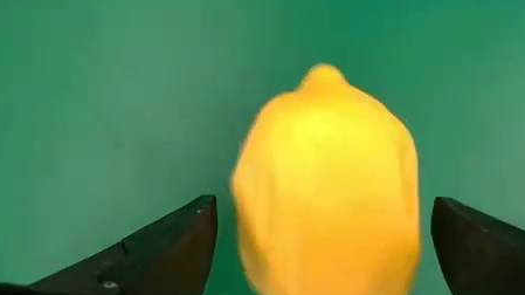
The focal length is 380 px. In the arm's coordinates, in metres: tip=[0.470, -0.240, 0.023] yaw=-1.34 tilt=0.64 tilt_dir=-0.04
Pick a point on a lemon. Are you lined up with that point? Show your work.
Lemon: pixel (326, 198)
Going straight down, the gripper lands at: (313, 215)
Offset right in the picture ~ -0.003 m
Offset up in the picture ~ 0.002 m
Picture right, in the arm's axes = (cos(yaw), sin(yaw)) = (cos(-1.34), sin(-1.34)) = (0.229, -0.973)
Picture up, in the arm's axes = (-sin(yaw), cos(yaw)) = (0.973, 0.229)
Move = offset right * picture right + offset up * picture up = -0.003 * (0.229, -0.973) + 0.002 * (0.973, 0.229) = (0.001, 0.003) m
Target = tip + move = (0.470, -0.240) + (0.001, 0.003) = (0.471, -0.237) m
Length of the move = sqrt(0.001**2 + 0.003**2) = 0.003 m
Lined up (within 0.02 m)? 0.003 < 0.02, so yes
